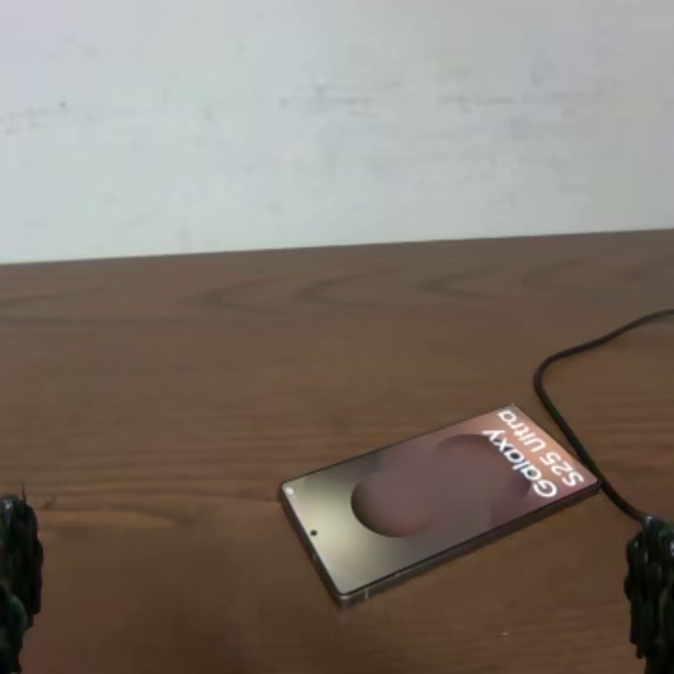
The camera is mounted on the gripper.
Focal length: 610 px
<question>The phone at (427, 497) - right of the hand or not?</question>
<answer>Yes.</answer>
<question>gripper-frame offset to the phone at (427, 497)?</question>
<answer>Right 4.2 cm; down 14.2 cm; forward 17.7 cm.</answer>
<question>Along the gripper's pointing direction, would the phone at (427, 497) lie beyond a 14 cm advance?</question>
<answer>Yes.</answer>
